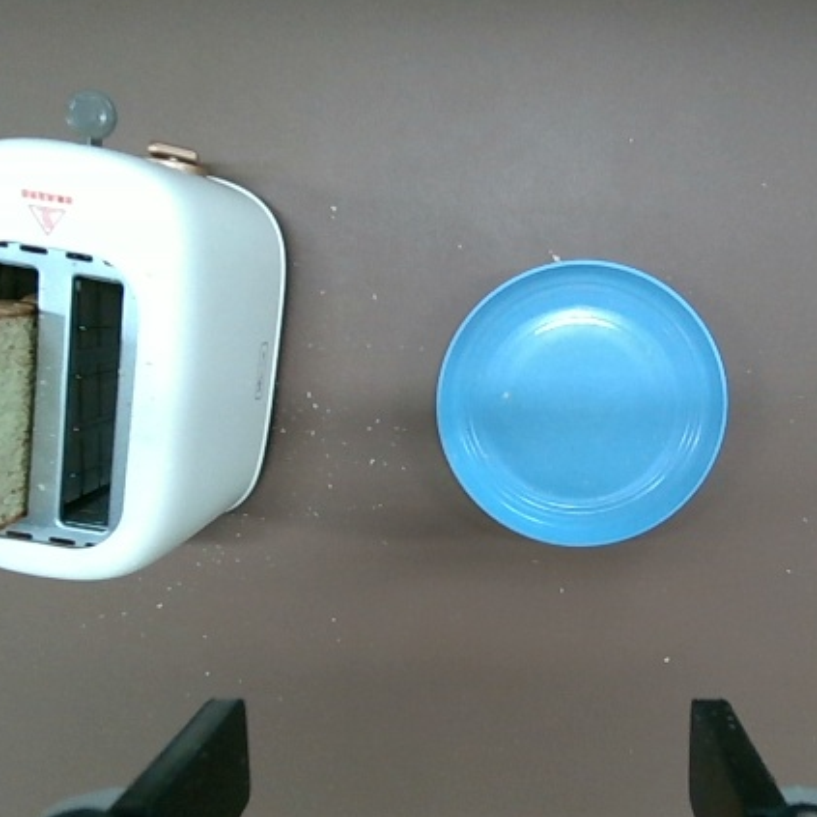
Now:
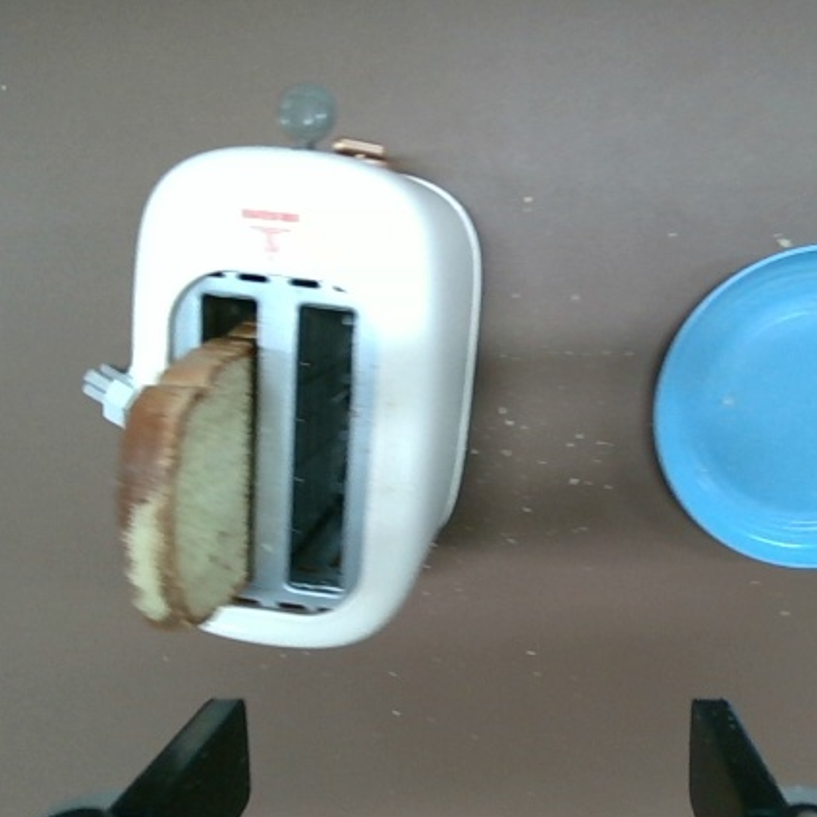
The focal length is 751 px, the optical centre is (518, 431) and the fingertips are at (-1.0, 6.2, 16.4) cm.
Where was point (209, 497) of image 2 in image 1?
out of view
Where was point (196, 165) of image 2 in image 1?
out of view
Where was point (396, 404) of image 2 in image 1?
[155, 364]
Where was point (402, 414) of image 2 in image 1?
[161, 372]
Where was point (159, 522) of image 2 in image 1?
out of view
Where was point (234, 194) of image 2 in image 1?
[15, 176]
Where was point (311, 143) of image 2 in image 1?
[97, 140]
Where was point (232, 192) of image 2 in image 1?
[13, 174]
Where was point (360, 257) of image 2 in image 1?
[126, 237]
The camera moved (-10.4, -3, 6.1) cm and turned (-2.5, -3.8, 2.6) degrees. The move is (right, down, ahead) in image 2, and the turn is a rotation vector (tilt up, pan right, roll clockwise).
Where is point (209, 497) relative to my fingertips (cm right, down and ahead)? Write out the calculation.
Same point in image 1: out of view, so can't triangulate
Depth by eye ≈ 29.0 cm
Right of the camera = (x − centre x) × depth ÷ focal length = (209 − 518) × 29.0 ÷ 751 = -11.9 cm
Down from the camera = (y − centre y) × depth ÷ focal length = (497 − 431) × 29.0 ÷ 751 = 2.5 cm
From the fingertips = (right, down, depth) − fingertips = (-11.9, 2.5, 29.0) − (-1.0, 6.2, 16.4) = (-10.9, -3.7, 12.6) cm
Between the fingers? no
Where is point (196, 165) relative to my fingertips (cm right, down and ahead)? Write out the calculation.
Same point in image 1: out of view, so can't triangulate
Depth by eye ≈ 30.0 cm
Right of the camera ≈ -13.0 cm
Down from the camera ≈ -10.7 cm
From the fingertips = (right, down, depth) − fingertips = (-13.0, -10.7, 30.0) − (-1.0, 6.2, 16.4) = (-12.0, -16.9, 13.6) cm
Between the fingers? no
